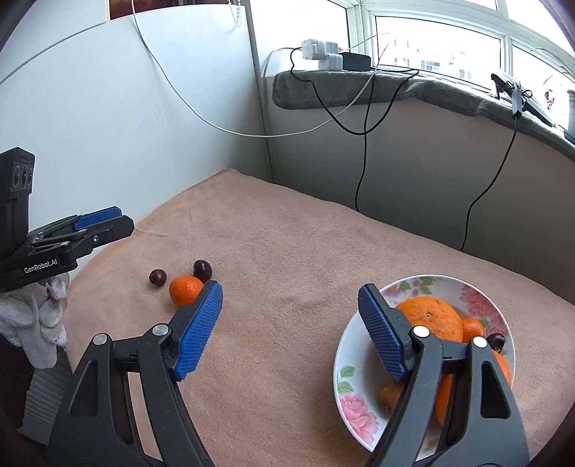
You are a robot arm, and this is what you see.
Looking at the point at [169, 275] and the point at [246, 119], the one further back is the point at [246, 119].
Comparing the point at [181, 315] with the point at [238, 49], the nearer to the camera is the point at [181, 315].
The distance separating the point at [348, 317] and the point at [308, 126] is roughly 0.384 metres.
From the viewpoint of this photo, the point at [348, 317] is 0.205 metres away.
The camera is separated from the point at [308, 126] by 0.436 metres.
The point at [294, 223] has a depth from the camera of 0.315 metres.
